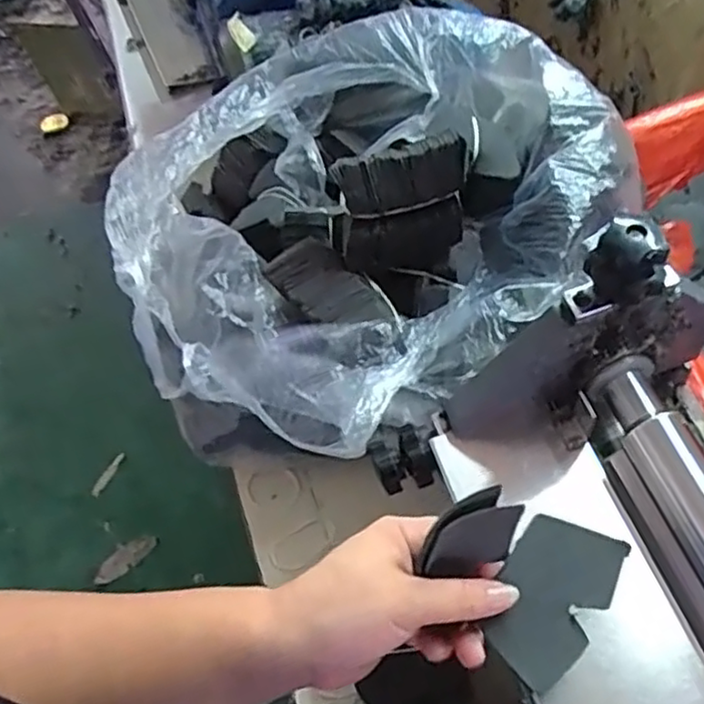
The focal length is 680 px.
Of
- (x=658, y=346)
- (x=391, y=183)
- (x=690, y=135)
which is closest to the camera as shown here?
(x=658, y=346)

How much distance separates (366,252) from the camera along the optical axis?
529 mm

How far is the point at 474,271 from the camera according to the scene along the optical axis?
57.6 cm

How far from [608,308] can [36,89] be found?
1.89m

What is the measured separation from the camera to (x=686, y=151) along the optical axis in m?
0.69

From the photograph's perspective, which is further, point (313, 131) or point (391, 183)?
point (313, 131)

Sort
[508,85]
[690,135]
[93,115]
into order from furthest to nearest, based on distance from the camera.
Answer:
[93,115]
[690,135]
[508,85]

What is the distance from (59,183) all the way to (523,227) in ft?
5.06

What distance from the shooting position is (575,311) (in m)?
0.40

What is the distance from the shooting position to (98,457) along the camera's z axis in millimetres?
1467

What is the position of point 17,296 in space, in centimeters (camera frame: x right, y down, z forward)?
(-70.4, -11.6, 157.5)

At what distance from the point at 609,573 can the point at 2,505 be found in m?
1.37

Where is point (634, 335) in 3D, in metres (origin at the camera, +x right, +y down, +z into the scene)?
(0.182, -0.011, 0.420)

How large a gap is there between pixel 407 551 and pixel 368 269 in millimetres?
271

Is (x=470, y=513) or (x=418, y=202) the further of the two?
(x=418, y=202)

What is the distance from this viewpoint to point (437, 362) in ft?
1.65

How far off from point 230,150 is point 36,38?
1.32 meters

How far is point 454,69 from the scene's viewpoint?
0.58 m

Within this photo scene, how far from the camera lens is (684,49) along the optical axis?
862 mm

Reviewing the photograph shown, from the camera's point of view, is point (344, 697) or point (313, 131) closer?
point (344, 697)

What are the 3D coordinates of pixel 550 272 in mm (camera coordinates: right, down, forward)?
(152, -60, 503)

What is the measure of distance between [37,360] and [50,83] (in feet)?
2.44

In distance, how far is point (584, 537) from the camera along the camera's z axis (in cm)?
34.9
